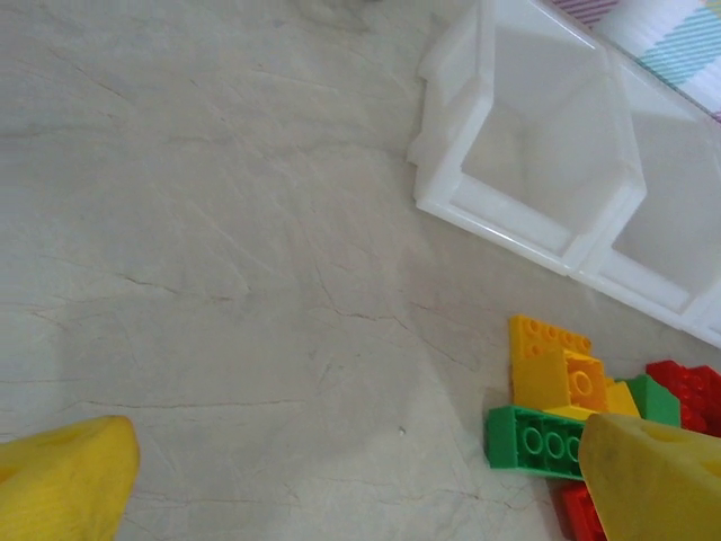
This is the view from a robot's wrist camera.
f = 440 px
| the green brick near column 541, row 440 depth value | 9.3 inches |
| 3D dist the trays near column 496, row 230 to the green brick near column 541, row 440 | 4.7 inches |
| real distance the spot at pixel column 180, row 19 to the spot at pixel column 478, row 417 | 11.4 inches |
| the spot at pixel column 596, row 416 distance from viewpoint | 3.5 inches |
| range to the trays near column 496, row 230 | 10.5 inches |
| viewer distance to the spot at pixel column 248, row 136 | 9.9 inches |
| the spot at pixel column 442, row 143 camera depth | 10.0 inches |
| depth of the spot at pixel column 180, row 19 | 10.3 inches |
